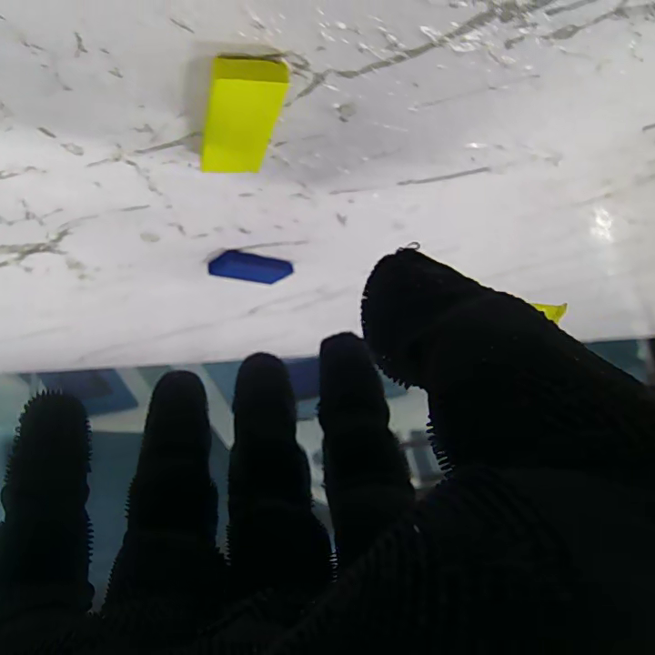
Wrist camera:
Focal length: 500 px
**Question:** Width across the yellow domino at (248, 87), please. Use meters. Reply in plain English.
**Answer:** A gripper closing on the yellow domino at (248, 87) needs an opening of about 0.019 meters.

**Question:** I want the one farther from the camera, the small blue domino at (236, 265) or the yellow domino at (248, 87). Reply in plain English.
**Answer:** Of the small blue domino at (236, 265) and the yellow domino at (248, 87), the one farther from the camera is the small blue domino.

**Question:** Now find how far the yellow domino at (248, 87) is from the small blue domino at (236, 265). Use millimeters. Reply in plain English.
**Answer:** The 3D distance between the small blue domino at (236, 265) and the yellow domino at (248, 87) comes to 117 millimeters.

